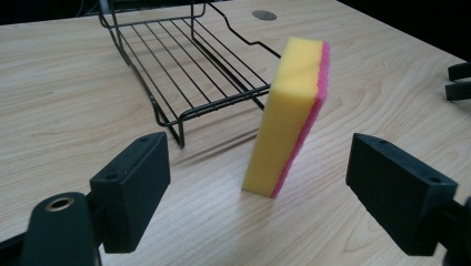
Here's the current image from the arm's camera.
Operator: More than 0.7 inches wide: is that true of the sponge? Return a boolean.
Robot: true
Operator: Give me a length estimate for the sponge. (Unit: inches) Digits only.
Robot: 4.9
